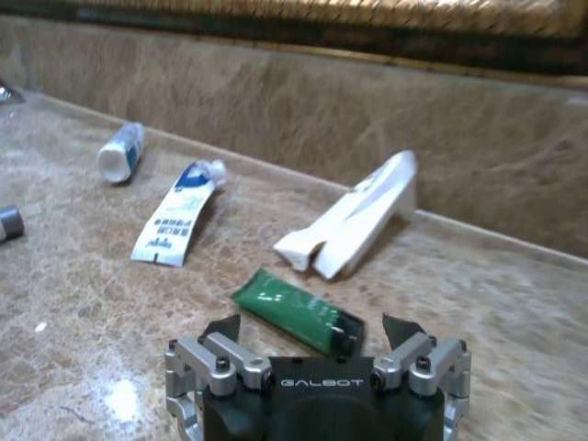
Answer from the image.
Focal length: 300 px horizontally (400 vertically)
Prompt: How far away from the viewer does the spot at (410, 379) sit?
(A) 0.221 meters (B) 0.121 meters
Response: (B) 0.121 meters

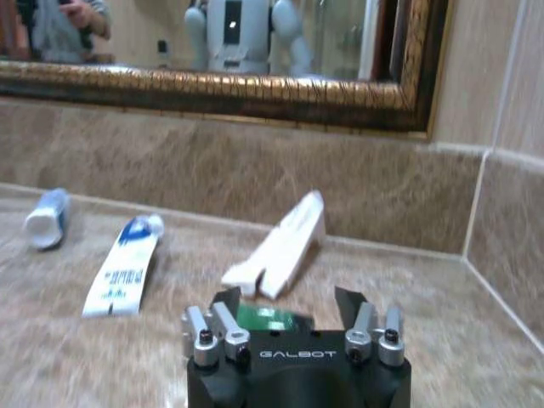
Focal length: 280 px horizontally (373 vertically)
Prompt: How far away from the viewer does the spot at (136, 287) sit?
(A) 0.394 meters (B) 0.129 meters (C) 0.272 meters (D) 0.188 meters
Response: (C) 0.272 meters

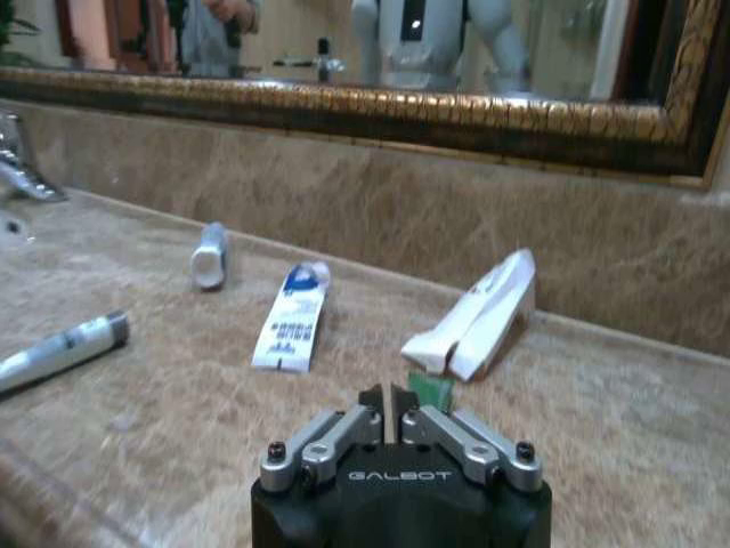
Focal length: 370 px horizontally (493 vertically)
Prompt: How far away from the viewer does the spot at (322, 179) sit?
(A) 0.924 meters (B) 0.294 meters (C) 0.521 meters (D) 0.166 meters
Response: (C) 0.521 meters

